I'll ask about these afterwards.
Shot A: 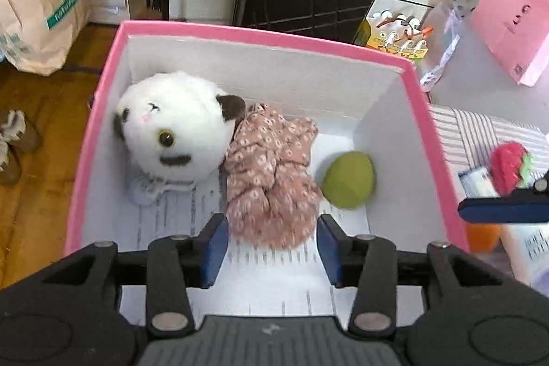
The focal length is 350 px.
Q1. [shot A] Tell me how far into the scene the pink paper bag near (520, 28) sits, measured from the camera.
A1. 0.744 m

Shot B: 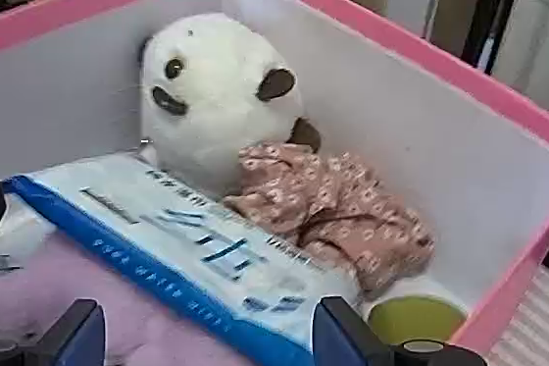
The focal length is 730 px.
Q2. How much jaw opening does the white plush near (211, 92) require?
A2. 0.074 m

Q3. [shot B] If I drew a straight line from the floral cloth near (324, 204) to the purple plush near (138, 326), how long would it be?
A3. 0.104 m

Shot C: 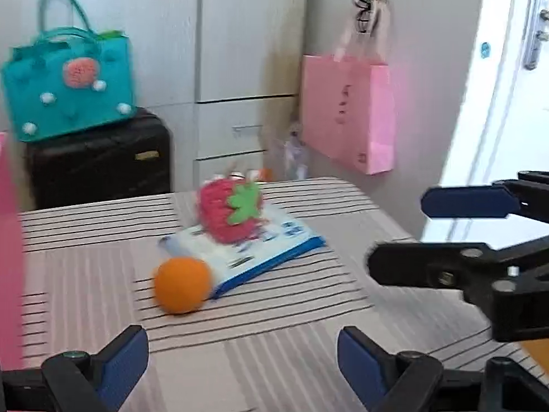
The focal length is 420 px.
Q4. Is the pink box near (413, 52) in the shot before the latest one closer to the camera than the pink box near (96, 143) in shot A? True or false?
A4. false

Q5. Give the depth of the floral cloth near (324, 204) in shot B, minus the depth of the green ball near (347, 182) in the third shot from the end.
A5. 0.042 m

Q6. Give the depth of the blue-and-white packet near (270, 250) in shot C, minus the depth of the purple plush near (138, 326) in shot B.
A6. 0.114 m

